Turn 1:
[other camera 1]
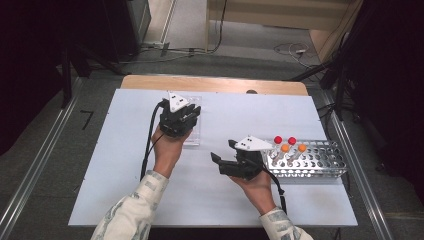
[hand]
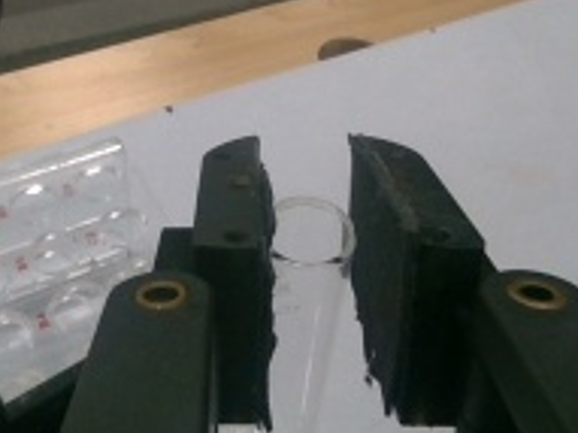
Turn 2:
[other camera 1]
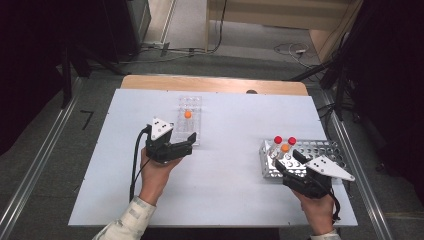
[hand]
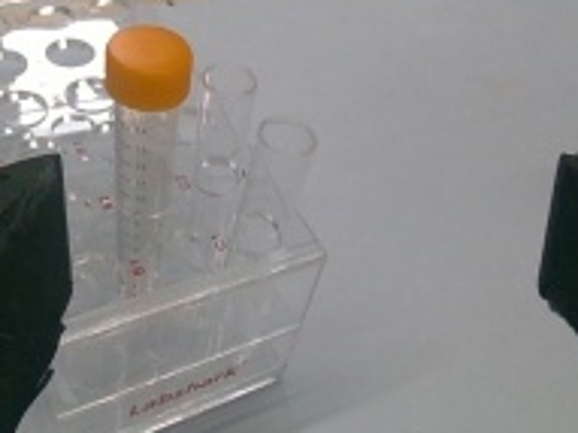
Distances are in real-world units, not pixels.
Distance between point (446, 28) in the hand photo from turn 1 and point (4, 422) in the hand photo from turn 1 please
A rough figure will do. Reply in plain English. In the real scene, point (446, 28) in the hand photo from turn 1 and point (4, 422) in the hand photo from turn 1 are separated by 18 in, point to point.
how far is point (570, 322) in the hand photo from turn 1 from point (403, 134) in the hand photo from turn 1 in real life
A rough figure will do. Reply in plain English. The distance separating point (403, 134) in the hand photo from turn 1 and point (570, 322) in the hand photo from turn 1 is roughly 12 in.
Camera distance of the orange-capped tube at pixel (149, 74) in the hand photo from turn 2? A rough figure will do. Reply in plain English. The orange-capped tube at pixel (149, 74) in the hand photo from turn 2 sits 6 in from the camera.
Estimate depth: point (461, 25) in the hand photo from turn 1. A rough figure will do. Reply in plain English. The estimated depth of point (461, 25) in the hand photo from turn 1 from the camera is 18 in.
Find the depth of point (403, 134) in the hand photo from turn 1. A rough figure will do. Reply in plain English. Point (403, 134) in the hand photo from turn 1 sits 15 in from the camera.
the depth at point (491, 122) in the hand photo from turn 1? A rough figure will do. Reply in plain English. From the lens, point (491, 122) in the hand photo from turn 1 is about 16 in away.
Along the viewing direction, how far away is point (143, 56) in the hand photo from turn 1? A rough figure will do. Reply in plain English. The depth at point (143, 56) in the hand photo from turn 1 is 17 in.
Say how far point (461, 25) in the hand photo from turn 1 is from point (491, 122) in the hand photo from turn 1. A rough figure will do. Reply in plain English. The Euclidean distance from point (461, 25) in the hand photo from turn 1 to point (491, 122) in the hand photo from turn 1 measures 4 in.
